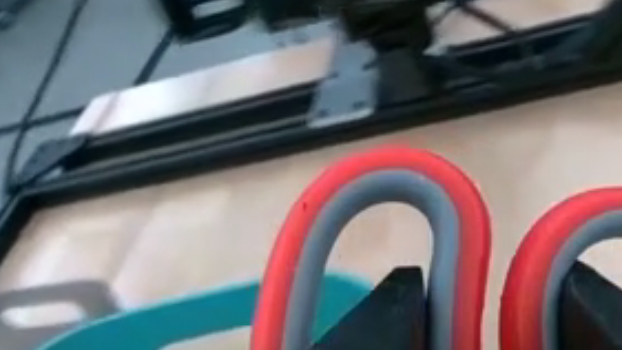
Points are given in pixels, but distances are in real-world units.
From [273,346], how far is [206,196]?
487mm

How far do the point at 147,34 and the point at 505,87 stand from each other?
9.850ft

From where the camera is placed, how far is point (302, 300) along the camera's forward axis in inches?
4.15

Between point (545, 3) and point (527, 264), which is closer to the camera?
point (527, 264)

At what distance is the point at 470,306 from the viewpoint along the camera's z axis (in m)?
0.096

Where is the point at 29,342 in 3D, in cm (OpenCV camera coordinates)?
(-16.6, 10.0, 46.0)

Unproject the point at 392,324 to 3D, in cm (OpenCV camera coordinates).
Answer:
(1.0, 1.7, 8.3)

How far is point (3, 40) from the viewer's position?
4034mm

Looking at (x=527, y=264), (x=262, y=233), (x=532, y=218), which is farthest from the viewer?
(x=262, y=233)

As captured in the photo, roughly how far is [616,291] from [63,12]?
4.251m

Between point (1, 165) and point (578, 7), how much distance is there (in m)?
2.670

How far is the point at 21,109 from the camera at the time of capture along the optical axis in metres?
3.206

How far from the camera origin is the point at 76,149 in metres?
0.690

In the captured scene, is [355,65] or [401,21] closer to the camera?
[401,21]

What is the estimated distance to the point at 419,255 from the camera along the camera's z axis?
0.443 meters

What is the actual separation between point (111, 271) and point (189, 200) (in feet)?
0.257

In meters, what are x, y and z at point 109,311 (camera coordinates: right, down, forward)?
(-0.109, 0.076, 0.419)

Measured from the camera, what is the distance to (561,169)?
1.463 feet

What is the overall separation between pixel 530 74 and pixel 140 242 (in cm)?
32.0

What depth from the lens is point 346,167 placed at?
111 mm

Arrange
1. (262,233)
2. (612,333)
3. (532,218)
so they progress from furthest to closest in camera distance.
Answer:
(262,233)
(532,218)
(612,333)

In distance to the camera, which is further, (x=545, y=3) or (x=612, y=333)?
(x=545, y=3)

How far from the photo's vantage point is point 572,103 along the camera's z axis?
488 mm
